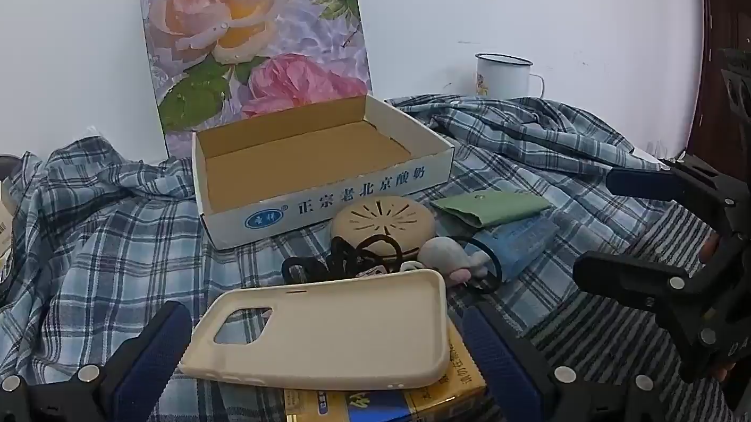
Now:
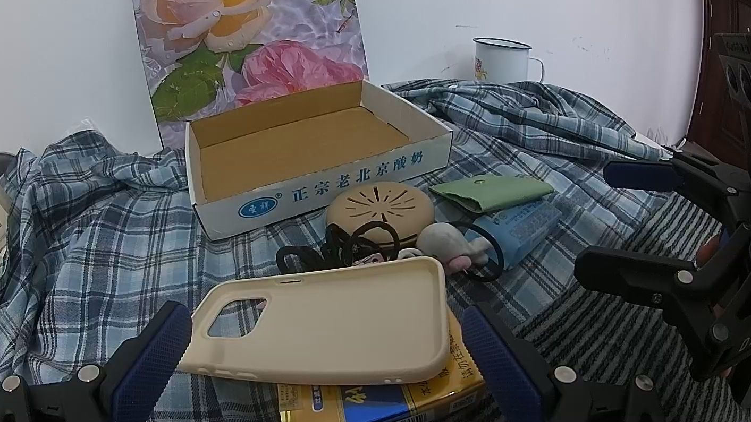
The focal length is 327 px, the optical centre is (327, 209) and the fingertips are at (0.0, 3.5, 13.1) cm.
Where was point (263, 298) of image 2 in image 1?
[268, 307]
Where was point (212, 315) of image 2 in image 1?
[218, 322]
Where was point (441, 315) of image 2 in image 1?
[442, 324]
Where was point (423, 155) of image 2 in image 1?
[425, 170]
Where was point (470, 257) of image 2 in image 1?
[470, 270]
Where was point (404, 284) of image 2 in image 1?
[405, 295]
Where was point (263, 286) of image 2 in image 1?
[268, 296]
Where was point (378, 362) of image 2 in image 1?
[381, 368]
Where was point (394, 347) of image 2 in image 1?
[396, 355]
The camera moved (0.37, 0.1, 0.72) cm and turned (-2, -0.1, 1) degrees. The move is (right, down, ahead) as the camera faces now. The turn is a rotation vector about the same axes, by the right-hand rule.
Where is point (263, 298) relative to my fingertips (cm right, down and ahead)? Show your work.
Match in image 1: (268, 307)
Lens distortion: small
With the camera's turn undone = (268, 307) rotated by (2, 0.1, -1) degrees = (271, 296)
Parallax in x = 271 − 263 = 8 px, too small to triangulate
Depth by eye ≈ 19.5 cm
Right of the camera ≈ -4.0 cm
Down from the camera ≈ 5.5 cm
From the fingertips = (right, down, depth) − fingertips = (-4.0, 5.5, 19.5) − (0.0, 3.5, 13.1) = (-4.0, 2.0, 6.4) cm
Between the fingers? no
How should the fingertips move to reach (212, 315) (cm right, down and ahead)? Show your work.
Match in image 1: (218, 322)
Lens distortion: small
With the camera's turn undone = (218, 322) rotated by (2, 0.1, -1) degrees = (222, 311)
Parallax in x = 222 − 212 = 10 px
Pixels from centre = 222 − 327 = -105 px
Depth = (focal length × move right − pixels from centre × move ahead) ÷ parallax = (327 × 0.37 − (-105) × 0.72) ÷ 10 = (120.99 − (-75.6)) ÷ 10 = 196.59 ÷ 10 = 19.7 cm
Right of the camera ≈ -7.5 cm
Down from the camera ≈ 6.9 cm
From the fingertips = (right, down, depth) − fingertips = (-7.5, 6.9, 19.7) − (0.0, 3.5, 13.1) = (-7.5, 3.4, 6.6) cm
Between the fingers? no
